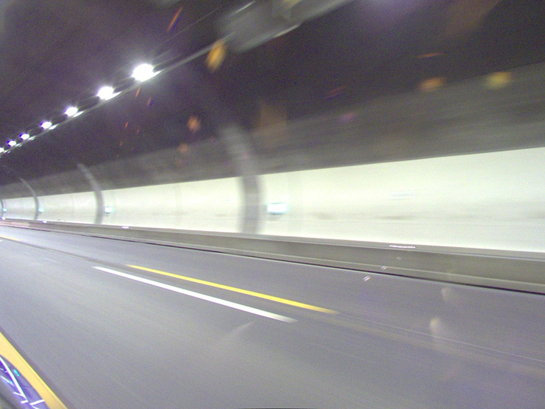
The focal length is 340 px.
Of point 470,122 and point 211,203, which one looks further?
point 211,203

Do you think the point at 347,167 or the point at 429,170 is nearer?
the point at 429,170

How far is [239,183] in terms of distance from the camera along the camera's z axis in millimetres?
18529

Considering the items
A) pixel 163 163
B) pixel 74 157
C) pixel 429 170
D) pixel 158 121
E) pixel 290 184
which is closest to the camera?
pixel 429 170

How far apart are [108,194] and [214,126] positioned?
17235 mm

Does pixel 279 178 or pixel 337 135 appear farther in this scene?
pixel 279 178

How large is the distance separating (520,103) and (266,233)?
8.08 metres

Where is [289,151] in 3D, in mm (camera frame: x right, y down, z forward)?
(803, -2354, 15594)

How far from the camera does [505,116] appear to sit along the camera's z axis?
992 centimetres

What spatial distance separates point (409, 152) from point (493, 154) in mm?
2569

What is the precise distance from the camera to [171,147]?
833 inches

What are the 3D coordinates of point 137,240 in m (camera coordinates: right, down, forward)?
(-4.42, 1.15, 11.21)

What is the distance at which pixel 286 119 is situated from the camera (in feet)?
48.3

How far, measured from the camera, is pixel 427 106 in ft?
36.3

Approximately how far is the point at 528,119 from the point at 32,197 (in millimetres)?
53752

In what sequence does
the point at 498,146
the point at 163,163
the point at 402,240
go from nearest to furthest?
the point at 402,240 < the point at 498,146 < the point at 163,163

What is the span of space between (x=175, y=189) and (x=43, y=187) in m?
28.7

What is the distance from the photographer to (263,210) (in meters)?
17.2

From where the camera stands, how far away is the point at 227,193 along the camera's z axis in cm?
1925

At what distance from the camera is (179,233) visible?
12.8 m

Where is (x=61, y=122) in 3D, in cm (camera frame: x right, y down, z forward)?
(-1558, -587, 2541)

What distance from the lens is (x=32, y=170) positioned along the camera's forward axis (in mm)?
40311

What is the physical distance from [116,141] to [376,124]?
19.3m
